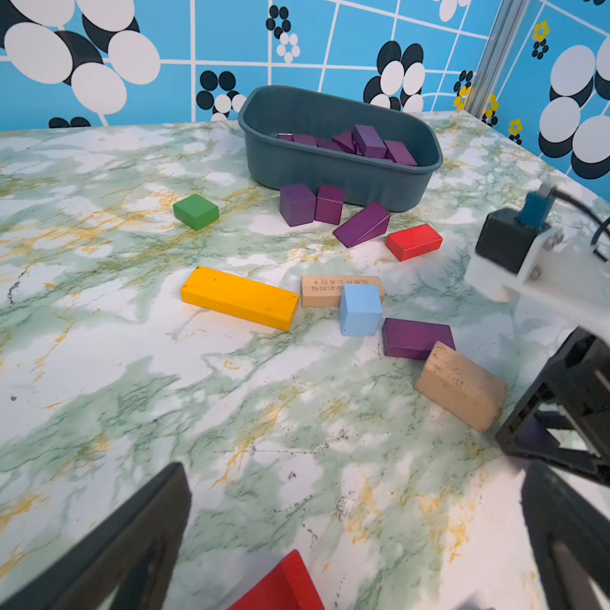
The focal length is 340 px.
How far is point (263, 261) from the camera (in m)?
0.374
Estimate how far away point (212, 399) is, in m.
0.257
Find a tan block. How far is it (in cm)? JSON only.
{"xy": [456, 382], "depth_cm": 26.7}
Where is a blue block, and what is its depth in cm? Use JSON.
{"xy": [361, 308], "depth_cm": 30.3}
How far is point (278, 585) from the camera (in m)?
0.176
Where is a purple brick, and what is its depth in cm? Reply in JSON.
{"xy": [412, 337], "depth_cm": 31.2}
